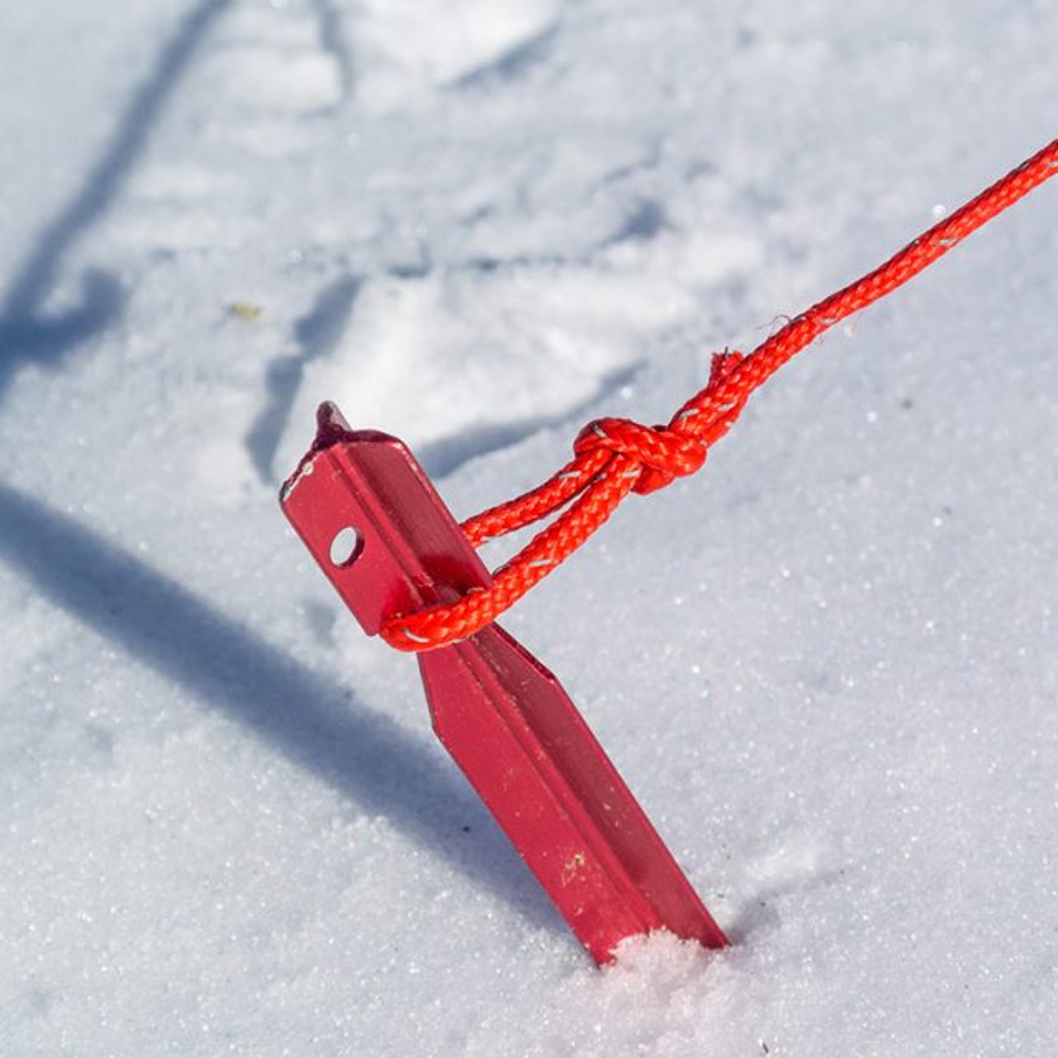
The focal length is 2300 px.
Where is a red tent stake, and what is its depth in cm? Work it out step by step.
Location: (490, 694)
Edges: (317, 419), (714, 947)
Size in pixels = √((714 − 317)² + (947 − 419)²) = 661 px
True size ≈ 6.4 cm
Distance from the camera = focal length × true size / size in pixels = 2300 × 6.4 / 661 = 22.3 cm
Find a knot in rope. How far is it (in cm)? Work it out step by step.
Location: (644, 449)
Edges: (577, 434), (704, 464)
Size in pixels = √((704 − 577)² + (464 − 434)²) = 130 px
True size ≈ 1.3 cm
Distance from the camera = focal length × true size / size in pixels = 2300 × 1.3 / 130 = 23.0 cm
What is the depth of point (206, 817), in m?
0.254
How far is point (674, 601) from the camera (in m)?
0.272
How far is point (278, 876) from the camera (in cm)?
24.8
